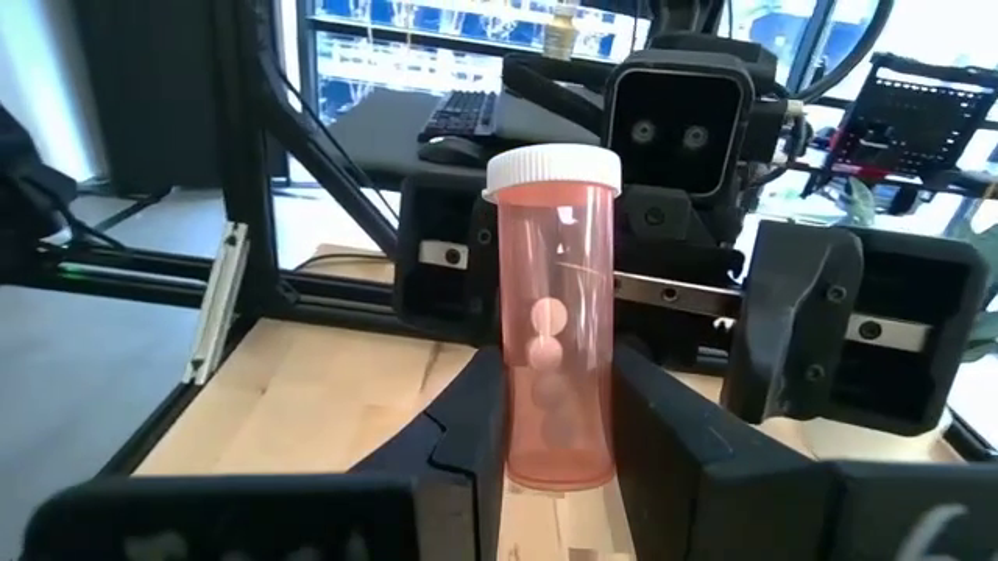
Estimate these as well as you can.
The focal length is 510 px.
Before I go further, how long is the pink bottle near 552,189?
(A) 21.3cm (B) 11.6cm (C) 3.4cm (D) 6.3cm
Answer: D
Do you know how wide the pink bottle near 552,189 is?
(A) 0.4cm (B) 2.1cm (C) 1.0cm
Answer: B
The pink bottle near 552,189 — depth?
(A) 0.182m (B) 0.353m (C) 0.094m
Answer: C
